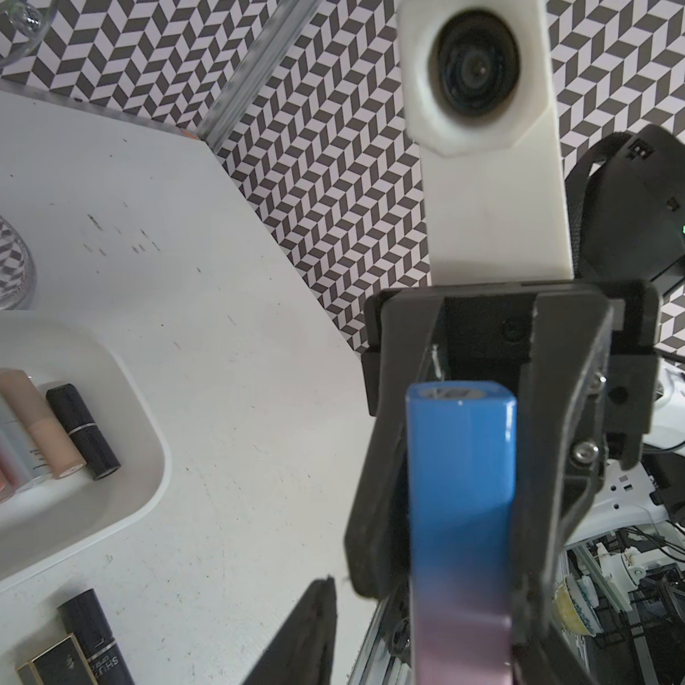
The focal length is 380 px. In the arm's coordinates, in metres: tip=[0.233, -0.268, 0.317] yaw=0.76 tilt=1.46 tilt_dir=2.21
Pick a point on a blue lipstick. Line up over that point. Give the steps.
Blue lipstick: at (460, 474)
Going straight down, the gripper lands at: (398, 585)
Error right in the picture ≈ -0.014 m, after correcting for the viewing angle (in raw pixels, the point is right of the landing spot)
Error up in the picture ≈ 0.006 m
Picture right, in the arm's axes = (cos(yaw), sin(yaw)) = (cos(0.76), sin(0.76)) = (0.725, 0.689)
Picture up, in the arm's axes = (-sin(yaw), cos(yaw)) = (-0.689, 0.725)
Move = error right * picture right + error up * picture up = -0.014 * (0.725, 0.689) + 0.006 * (-0.689, 0.725) = (-0.014, -0.005) m
Goal = tip + move = (0.233, -0.268) + (-0.014, -0.005) = (0.219, -0.273) m
Distance to move = sqrt((-0.014)^2 + (-0.005)^2) = 0.015 m
Lined up before moving (within 0.02 m)? 0.015 < 0.02, so yes
